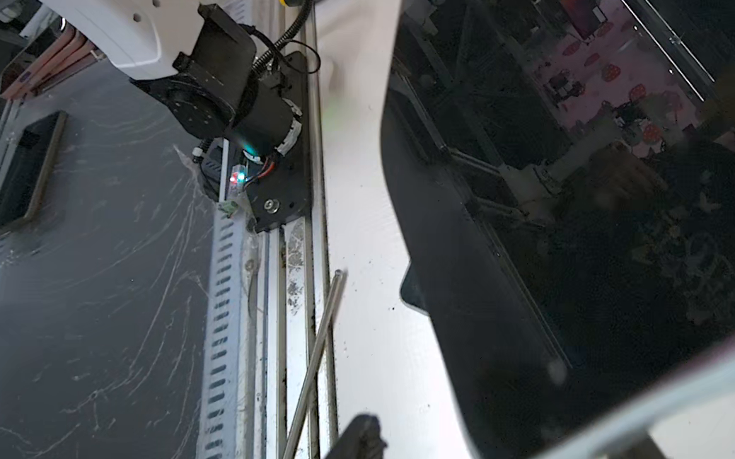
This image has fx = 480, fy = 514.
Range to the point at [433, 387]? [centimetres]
36.2 cm
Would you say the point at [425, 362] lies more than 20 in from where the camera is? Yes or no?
No
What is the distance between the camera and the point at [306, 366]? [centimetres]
43.0 cm
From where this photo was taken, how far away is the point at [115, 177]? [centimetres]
68.0 cm
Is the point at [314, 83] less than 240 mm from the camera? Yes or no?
No
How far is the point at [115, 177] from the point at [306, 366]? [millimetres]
393 mm
